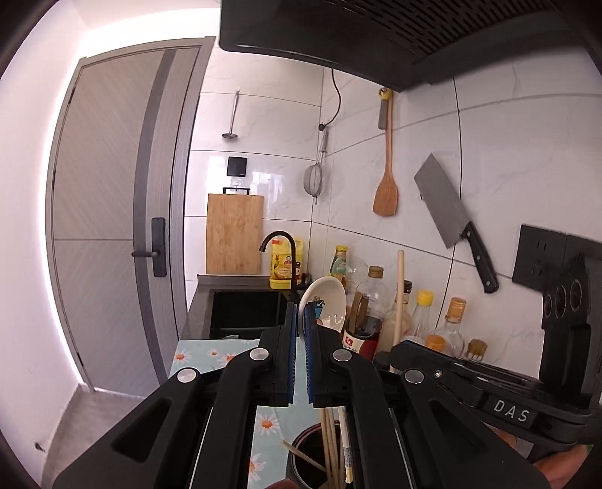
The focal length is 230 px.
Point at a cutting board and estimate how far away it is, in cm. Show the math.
Position in the image: (235, 218)
Edge pixels: (233, 274), (235, 194)
Size in pixels = √((235 - 233)² + (274 - 194)²) = 80 px
Actual size ≈ 36.4 cm
Distance from the camera = focal length · actual size / size in pixels = 230 · 36.4 / 80 = 104.7 cm
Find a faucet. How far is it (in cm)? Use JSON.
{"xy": [277, 233], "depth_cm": 89.8}
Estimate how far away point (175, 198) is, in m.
0.922
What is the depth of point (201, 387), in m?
0.064
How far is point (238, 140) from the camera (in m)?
0.942
